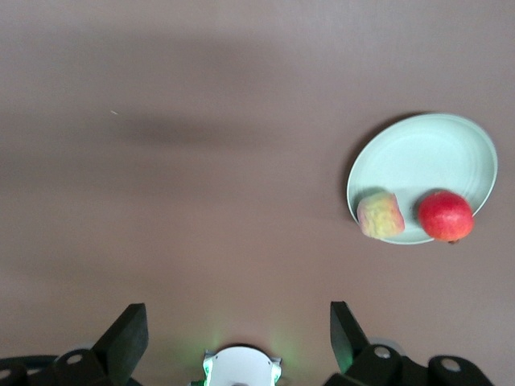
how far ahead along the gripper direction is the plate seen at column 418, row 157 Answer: Around 0.337 m
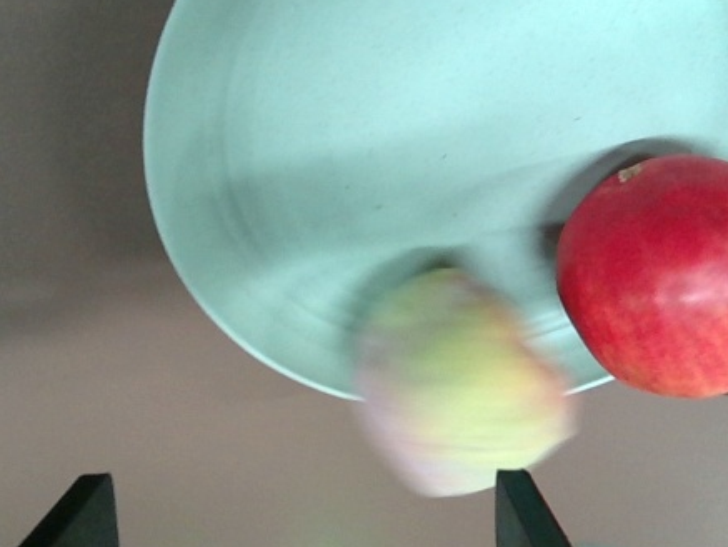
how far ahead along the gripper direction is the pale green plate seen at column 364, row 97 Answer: Around 0.054 m
